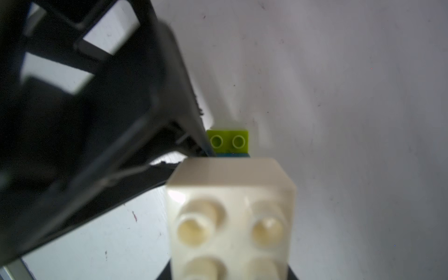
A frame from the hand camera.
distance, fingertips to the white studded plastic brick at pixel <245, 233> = 1.9 inches
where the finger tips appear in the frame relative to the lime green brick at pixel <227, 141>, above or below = below
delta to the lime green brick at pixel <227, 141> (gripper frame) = right 0.1 inches, up 1.3 inches, forward 1.8 inches
